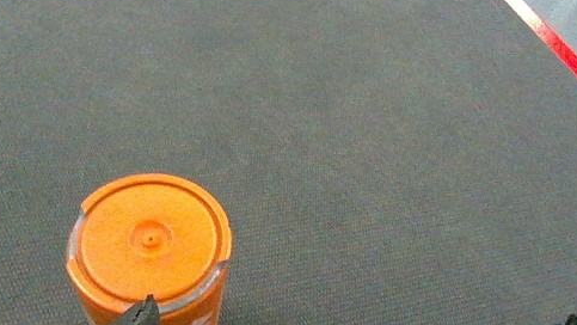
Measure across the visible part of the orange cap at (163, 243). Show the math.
Real span ~ 4.3 cm
Edge pixels: (69, 243), (231, 243)
Span in the image = 231 - 69 = 162 px
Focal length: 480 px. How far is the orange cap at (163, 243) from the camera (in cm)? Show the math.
Depth = focal length * real span / span in the image = 480 * 4.3 / 162 = 12.7 cm
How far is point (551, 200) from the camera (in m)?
0.28
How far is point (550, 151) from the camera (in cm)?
30.7
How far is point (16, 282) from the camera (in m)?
0.18
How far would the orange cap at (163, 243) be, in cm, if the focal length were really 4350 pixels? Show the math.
Depth = focal length * real span / span in the image = 4350 * 4.3 / 162 = 115.5 cm
